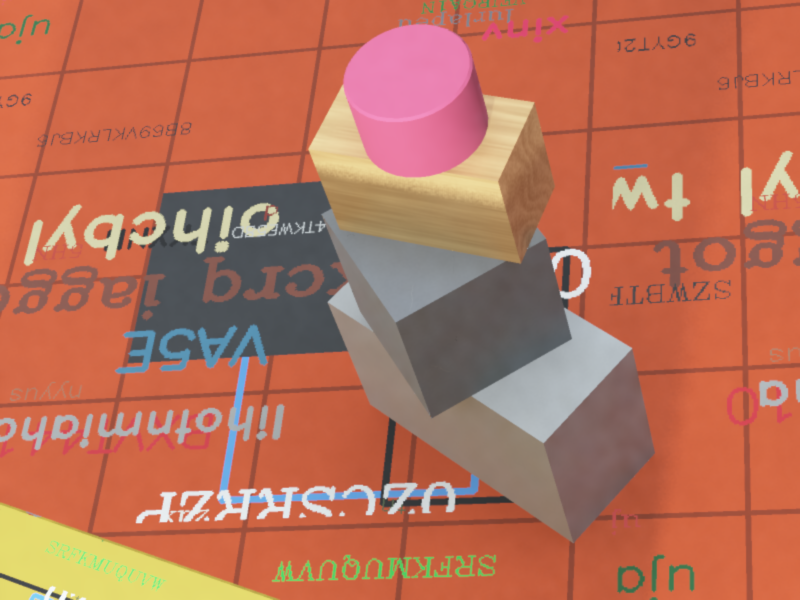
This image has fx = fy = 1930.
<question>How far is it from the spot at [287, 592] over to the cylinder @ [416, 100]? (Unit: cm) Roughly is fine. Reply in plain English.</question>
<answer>The distance of the spot at [287, 592] from the cylinder @ [416, 100] is about 17 cm.</answer>
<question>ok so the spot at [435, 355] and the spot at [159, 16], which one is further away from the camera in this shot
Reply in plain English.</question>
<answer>Comparing the spot at [159, 16] and the spot at [435, 355], the more distant object is the spot at [159, 16].</answer>
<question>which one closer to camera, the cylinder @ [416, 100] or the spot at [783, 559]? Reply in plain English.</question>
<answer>Between the spot at [783, 559] and the cylinder @ [416, 100], the nearer to the camera turns out to be the cylinder @ [416, 100].</answer>
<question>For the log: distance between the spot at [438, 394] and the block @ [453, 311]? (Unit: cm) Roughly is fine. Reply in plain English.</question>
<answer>distance from the spot at [438, 394] to the block @ [453, 311] is roughly 3 cm</answer>
